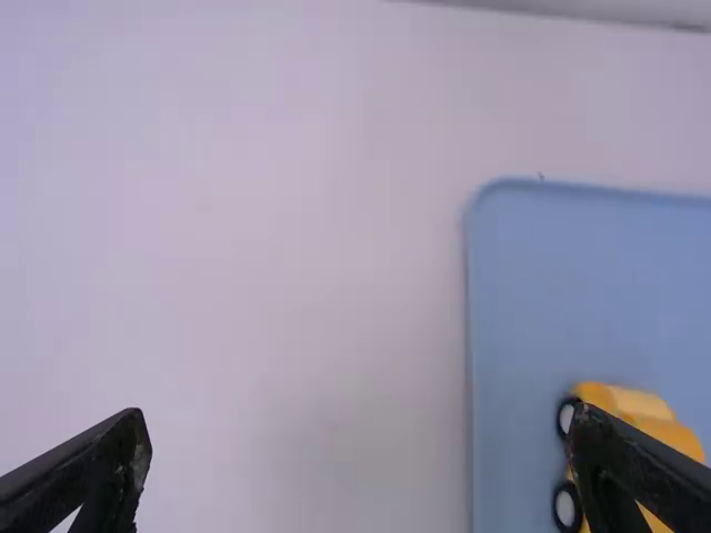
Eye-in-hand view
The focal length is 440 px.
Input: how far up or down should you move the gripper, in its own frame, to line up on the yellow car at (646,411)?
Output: down by 99 mm
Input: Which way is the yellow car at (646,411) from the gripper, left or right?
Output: right
